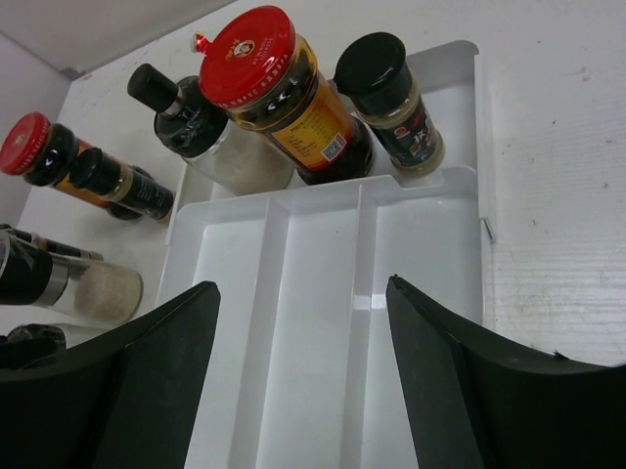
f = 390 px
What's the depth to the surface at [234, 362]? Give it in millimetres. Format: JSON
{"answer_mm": 315}
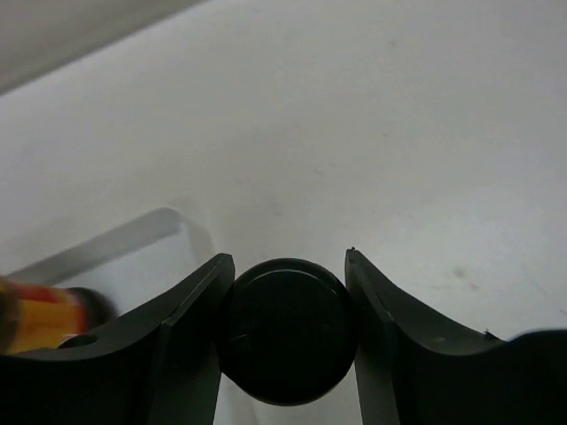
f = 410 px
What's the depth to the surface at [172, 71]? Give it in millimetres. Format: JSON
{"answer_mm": 398}
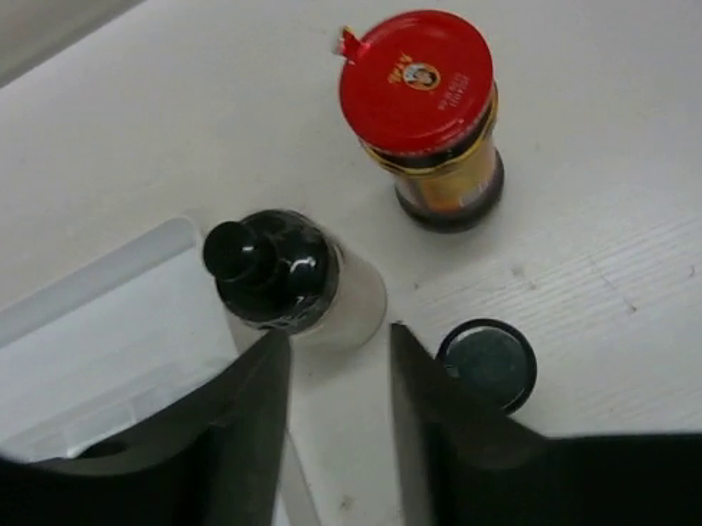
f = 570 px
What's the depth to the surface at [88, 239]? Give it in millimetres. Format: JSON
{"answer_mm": 435}
